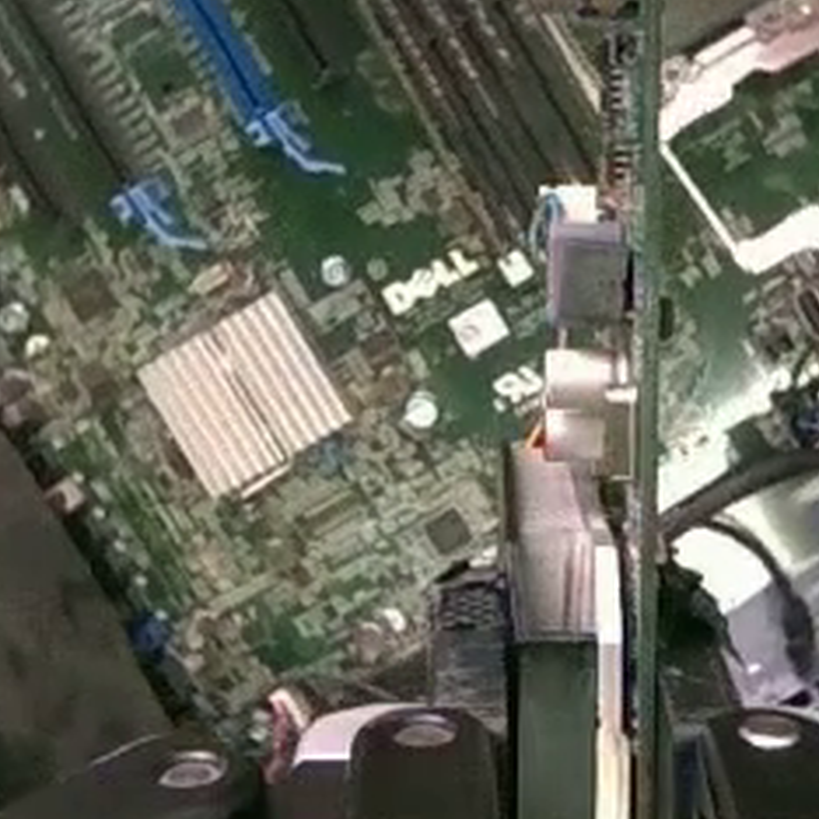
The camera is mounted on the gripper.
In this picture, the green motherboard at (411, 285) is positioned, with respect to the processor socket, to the left.
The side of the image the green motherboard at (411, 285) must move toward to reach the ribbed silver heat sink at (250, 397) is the left.
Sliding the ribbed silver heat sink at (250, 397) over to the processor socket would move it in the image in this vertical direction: up.
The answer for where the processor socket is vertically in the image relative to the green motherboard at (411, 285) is up.
